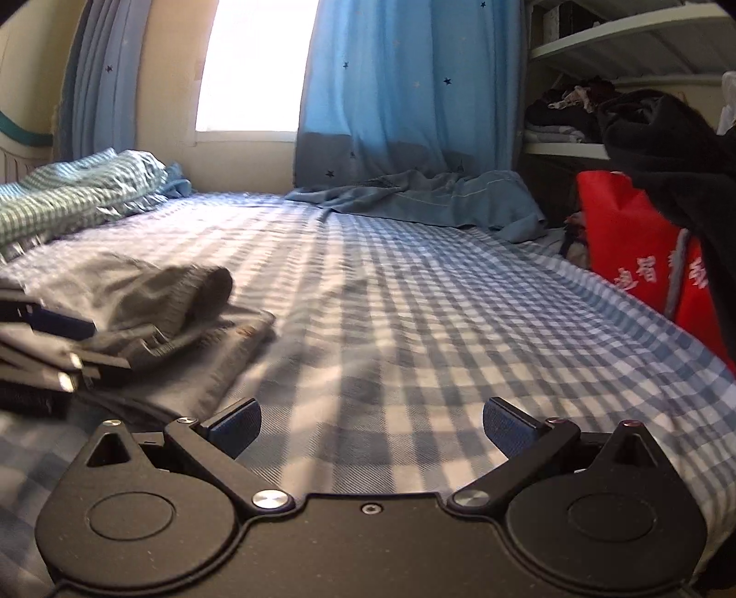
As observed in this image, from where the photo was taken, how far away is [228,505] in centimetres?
5.1

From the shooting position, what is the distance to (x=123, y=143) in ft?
3.627

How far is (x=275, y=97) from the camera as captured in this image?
1253 mm

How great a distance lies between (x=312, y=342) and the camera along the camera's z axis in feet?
0.980

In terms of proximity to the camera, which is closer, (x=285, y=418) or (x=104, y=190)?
(x=285, y=418)

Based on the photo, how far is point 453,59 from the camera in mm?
1178

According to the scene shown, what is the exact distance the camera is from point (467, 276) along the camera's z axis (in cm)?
56.7

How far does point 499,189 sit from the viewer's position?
1.132 m

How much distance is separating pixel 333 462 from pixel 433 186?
4.384ft

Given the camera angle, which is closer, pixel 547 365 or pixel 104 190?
pixel 547 365

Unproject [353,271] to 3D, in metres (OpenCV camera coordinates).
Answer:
(-0.029, -0.069, 0.514)

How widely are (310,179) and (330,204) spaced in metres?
0.370

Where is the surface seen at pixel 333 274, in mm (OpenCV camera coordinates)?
(-56, -63, 494)

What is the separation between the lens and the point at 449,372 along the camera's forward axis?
28.5 cm

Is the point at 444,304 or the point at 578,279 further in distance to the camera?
the point at 578,279

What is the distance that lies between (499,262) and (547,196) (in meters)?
0.969

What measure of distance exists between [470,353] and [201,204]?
108.1 centimetres

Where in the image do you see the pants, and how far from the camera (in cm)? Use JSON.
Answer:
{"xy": [175, 299], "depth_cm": 24.0}
